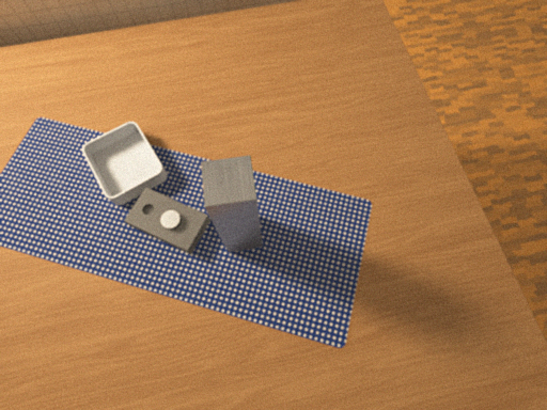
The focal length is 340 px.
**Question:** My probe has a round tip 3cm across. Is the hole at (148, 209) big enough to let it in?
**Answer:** No.

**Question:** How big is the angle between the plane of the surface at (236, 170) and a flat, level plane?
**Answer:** 0°.

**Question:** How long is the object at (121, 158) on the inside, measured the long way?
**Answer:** 12cm.

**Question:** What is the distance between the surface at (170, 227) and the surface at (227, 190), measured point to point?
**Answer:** 20cm.

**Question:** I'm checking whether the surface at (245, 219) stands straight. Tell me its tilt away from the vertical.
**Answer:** 0°.

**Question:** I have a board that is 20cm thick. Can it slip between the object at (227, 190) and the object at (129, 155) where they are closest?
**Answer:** No.

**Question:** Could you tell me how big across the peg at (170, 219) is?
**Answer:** 3cm.

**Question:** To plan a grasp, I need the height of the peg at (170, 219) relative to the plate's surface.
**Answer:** 1cm.

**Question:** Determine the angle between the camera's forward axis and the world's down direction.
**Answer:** 22°.

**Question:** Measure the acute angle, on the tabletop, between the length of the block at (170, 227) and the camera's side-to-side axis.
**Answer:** 25°.

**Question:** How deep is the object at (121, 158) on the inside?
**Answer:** 3cm.

